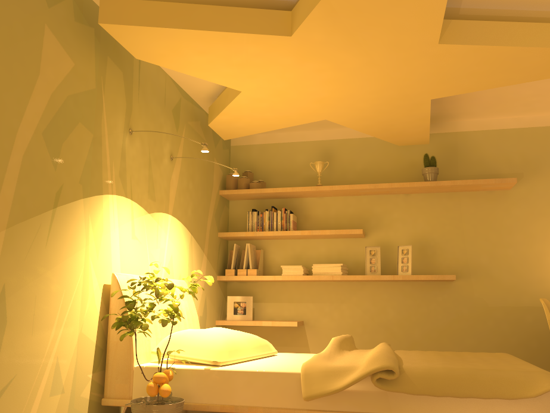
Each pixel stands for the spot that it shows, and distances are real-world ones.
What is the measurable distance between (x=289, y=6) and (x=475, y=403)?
2306mm

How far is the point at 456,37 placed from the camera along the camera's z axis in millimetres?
2957

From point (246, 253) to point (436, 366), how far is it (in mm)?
2490

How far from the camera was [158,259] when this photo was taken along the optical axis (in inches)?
145

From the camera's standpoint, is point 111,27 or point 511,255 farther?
point 511,255

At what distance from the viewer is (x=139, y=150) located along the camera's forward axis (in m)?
3.48

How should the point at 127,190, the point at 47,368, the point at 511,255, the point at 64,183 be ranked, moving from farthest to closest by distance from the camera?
the point at 511,255 → the point at 127,190 → the point at 64,183 → the point at 47,368

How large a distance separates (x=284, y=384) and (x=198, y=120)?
256 centimetres

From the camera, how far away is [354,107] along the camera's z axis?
153 inches

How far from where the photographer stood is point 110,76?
3.16 m

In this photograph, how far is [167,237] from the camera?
12.6ft

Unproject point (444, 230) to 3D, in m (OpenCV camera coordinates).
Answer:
(1.52, 0.22, 4.73)

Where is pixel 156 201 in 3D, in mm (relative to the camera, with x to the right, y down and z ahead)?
(-826, -35, 3689)

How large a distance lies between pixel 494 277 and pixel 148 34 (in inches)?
136

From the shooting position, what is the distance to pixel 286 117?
4126mm

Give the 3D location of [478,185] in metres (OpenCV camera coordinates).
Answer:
(1.74, -0.18, 4.51)

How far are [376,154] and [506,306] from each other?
1.77m

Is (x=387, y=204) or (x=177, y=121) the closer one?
(x=177, y=121)

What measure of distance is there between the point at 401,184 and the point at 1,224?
3268mm

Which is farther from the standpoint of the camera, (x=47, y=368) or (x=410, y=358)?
(x=410, y=358)

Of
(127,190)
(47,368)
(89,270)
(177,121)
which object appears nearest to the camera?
(47,368)

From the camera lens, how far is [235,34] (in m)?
2.87

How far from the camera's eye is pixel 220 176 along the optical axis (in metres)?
5.02
